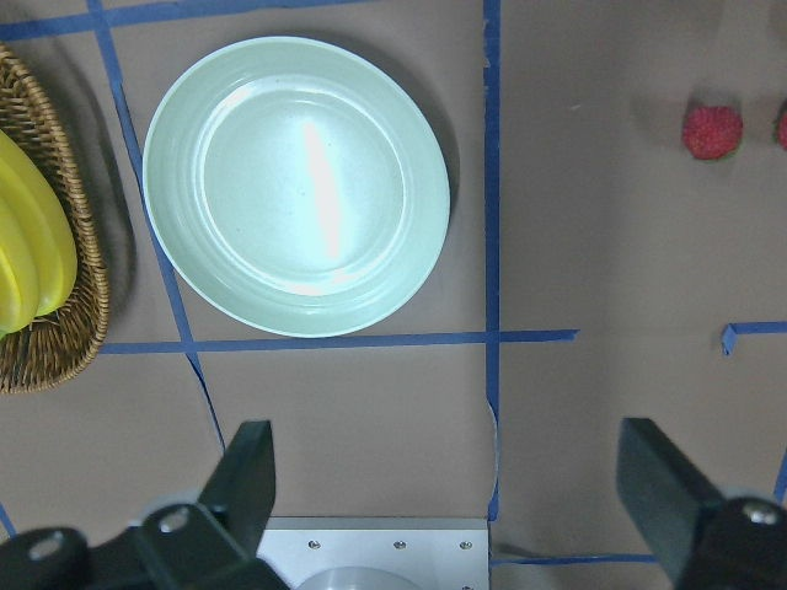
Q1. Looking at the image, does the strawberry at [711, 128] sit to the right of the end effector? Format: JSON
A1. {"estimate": true}

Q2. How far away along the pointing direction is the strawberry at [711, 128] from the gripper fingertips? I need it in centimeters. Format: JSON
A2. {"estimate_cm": 19.7}

